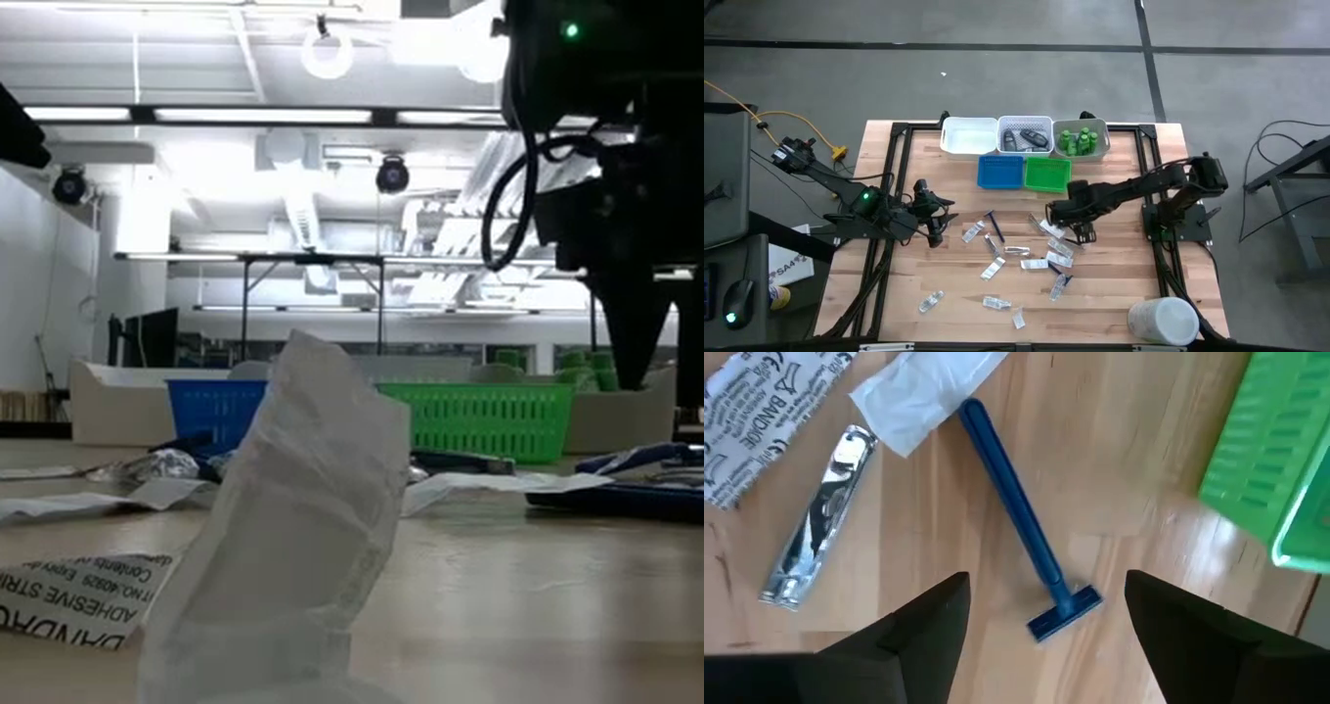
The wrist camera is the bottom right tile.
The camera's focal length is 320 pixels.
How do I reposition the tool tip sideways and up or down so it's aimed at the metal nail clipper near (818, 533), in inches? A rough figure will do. Move 4 inches left and 0 inches up to align with the metal nail clipper near (818, 533).
